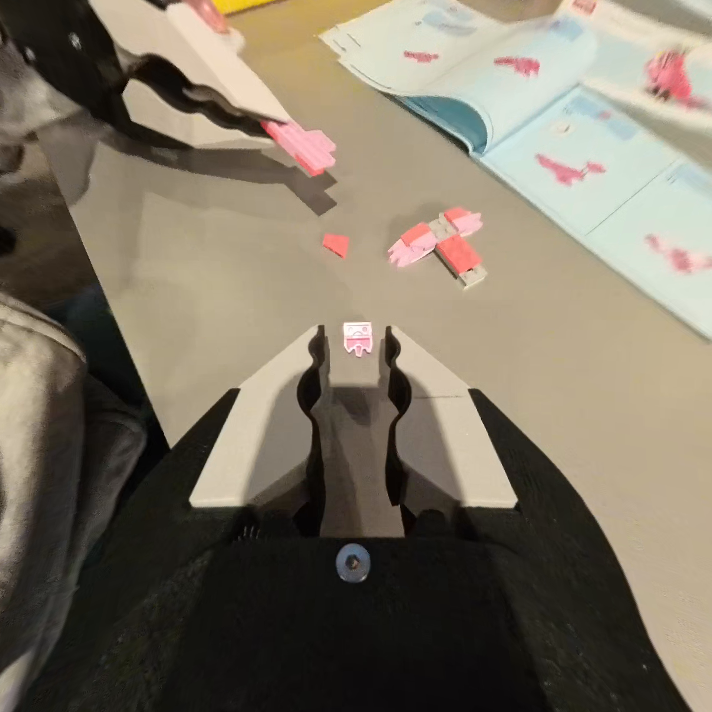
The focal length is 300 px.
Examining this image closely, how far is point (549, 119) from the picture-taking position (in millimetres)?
235

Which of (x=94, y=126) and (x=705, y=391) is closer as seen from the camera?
(x=705, y=391)

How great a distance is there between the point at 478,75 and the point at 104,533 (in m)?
0.407

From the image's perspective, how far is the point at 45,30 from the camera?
159 mm

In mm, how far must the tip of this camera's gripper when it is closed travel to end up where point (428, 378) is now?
63

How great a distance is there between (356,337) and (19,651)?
0.724ft

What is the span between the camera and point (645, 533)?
0.142 metres

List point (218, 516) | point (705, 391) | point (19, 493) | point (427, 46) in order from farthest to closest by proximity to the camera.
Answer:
1. point (427, 46)
2. point (705, 391)
3. point (19, 493)
4. point (218, 516)

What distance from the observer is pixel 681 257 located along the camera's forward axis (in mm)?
194

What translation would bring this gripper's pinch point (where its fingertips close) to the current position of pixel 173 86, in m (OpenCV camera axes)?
(-0.110, -0.149, 0.027)

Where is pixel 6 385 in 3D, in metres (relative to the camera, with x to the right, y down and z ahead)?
(-0.178, 0.015, 0.152)

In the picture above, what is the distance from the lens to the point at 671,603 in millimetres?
132

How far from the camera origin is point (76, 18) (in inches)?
5.93

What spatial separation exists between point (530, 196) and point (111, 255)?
0.941 feet

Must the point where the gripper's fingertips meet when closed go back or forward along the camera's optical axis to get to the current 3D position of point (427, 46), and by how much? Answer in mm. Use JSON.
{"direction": "forward", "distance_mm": 114}

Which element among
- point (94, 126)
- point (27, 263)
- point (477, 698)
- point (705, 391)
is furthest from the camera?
point (27, 263)

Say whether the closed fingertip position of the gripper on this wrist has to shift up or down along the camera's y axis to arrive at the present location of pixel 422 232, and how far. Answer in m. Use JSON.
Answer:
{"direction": "up", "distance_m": 0.063}

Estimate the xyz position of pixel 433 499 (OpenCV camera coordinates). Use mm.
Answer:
(17, 32, 66)

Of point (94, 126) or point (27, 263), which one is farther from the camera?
point (27, 263)

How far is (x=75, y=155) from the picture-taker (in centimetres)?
22.3

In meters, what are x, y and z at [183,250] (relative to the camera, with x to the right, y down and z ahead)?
(-0.113, -0.069, 0.196)

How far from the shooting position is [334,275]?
19.0 centimetres

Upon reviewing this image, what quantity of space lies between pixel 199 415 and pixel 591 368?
220mm

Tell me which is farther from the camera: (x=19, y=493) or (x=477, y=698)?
(x=19, y=493)

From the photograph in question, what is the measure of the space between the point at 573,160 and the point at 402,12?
228 mm

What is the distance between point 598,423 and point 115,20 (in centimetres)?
32.0

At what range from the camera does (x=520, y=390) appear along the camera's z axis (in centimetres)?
16.5
